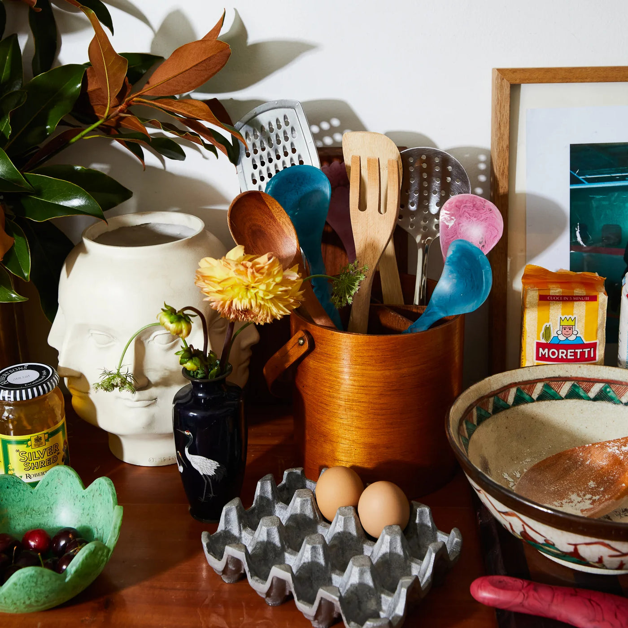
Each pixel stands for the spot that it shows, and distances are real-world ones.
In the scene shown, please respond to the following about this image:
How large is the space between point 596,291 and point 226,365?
440 millimetres

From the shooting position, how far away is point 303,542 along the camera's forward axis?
620mm

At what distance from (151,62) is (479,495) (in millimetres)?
634

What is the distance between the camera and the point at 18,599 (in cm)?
54

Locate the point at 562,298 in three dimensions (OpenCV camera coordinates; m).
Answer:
(0.29, -0.02, 0.77)

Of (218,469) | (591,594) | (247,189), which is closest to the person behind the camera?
(591,594)

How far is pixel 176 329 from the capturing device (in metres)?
0.60

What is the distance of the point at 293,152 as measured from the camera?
800mm

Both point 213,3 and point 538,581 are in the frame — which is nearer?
point 538,581

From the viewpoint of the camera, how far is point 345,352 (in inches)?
26.2

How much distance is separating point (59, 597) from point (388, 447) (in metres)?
0.34

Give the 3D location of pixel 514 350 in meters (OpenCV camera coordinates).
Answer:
(0.27, 0.05, 0.88)

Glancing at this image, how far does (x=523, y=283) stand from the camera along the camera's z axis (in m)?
0.78

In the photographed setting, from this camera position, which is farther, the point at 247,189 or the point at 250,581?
the point at 247,189

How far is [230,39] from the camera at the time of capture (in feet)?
2.66

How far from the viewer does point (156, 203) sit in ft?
2.95

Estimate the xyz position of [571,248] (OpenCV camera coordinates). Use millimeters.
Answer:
(332, -84, 837)

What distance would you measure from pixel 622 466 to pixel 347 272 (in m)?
0.35

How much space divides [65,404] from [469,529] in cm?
60

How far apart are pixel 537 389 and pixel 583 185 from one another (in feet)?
0.93

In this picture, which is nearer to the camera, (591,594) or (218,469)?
(591,594)

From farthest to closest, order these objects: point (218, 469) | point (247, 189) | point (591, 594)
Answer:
point (247, 189)
point (218, 469)
point (591, 594)

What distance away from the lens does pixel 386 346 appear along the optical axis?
653mm
